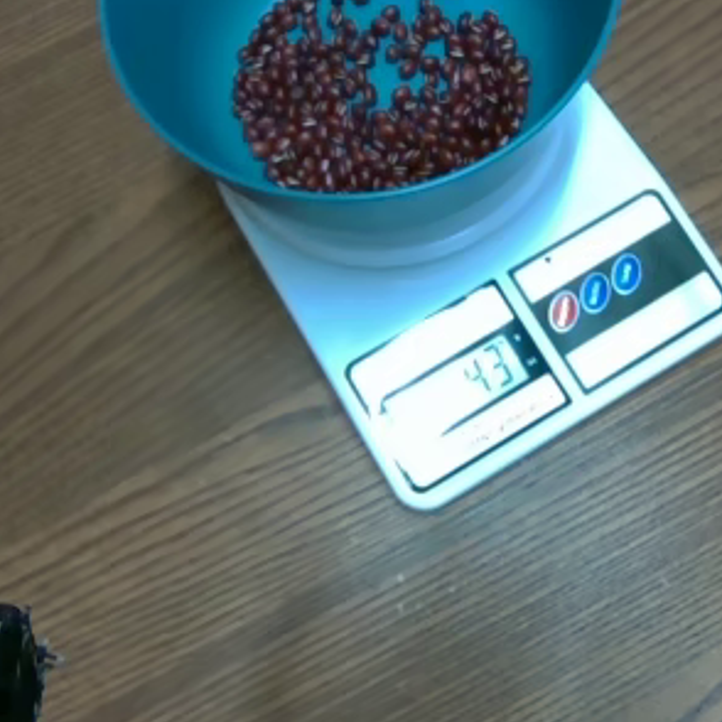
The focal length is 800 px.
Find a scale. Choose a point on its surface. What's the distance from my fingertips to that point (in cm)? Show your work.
Where the fingertips would meet: pixel (419, 653), depth ≈ 9.5 cm
Scale: pixel (487, 327), depth ≈ 30.6 cm
Ahead = object depth - fingertip depth = 30.6 - 9.5 = 21.1 cm
Right of the fingertips ≈ 2.4 cm
Down from the fingertips ≈ -5.0 cm
Total distance = √(ahead² + right² + down²) = √(21.1² + 2.4² + (-5.0)²) = 21.8 cm
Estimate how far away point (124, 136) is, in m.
0.362
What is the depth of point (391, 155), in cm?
29.9
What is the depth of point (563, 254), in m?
0.310
